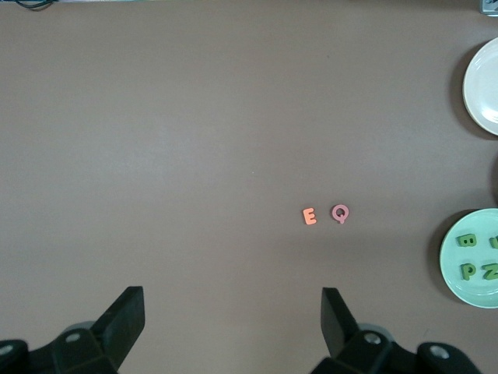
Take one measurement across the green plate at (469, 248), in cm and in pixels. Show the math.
Physical span ≈ 17.9 cm
Edges: (468, 214), (468, 303)
Apparent span = 303 − 214 = 89 px
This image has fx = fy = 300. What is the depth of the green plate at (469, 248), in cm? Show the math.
Depth = focal length × physical span / apparent span = 300 × 17.9 / 89 = 60.3 cm
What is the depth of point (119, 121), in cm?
61.5
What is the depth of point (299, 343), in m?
0.63
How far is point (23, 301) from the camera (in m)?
0.64
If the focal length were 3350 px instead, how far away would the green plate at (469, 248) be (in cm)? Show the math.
Depth = focal length × physical span / apparent span = 3350 × 17.9 / 89 = 673.8 cm
